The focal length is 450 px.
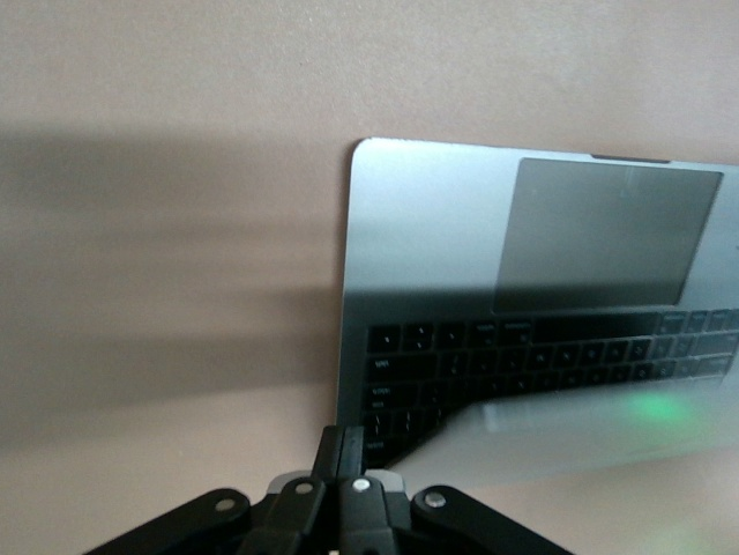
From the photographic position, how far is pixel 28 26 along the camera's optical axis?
6.18 inches

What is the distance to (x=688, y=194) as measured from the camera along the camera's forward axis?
25.2 centimetres

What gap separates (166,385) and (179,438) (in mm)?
33

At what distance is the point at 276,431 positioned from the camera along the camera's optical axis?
24.5 cm

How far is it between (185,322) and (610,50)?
241mm

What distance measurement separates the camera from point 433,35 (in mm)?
191

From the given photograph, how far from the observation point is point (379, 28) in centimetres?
18.5

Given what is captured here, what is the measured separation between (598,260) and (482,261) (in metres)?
0.074

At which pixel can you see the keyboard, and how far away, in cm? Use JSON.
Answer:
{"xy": [543, 359], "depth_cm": 26.8}

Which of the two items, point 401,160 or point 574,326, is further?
point 574,326

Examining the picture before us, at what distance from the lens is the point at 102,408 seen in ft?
0.705

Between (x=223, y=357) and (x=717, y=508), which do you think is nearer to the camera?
(x=223, y=357)

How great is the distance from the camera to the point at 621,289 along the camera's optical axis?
0.867 feet

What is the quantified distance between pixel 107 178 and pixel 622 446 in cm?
35.9

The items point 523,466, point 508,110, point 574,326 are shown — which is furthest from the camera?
point 523,466

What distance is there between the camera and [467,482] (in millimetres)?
292

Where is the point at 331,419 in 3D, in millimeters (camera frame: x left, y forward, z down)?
(23, 251, 77)

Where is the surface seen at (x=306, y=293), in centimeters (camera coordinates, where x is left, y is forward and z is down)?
(3.3, 22.0, 0.5)
